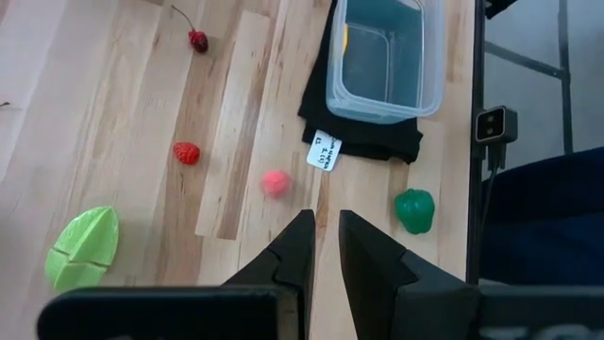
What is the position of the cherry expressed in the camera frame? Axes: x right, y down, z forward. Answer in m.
(-0.122, -0.149, 0.345)

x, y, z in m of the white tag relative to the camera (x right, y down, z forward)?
(0.027, -0.025, 0.381)

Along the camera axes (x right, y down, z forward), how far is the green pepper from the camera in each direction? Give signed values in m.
(0.132, 0.044, 0.366)

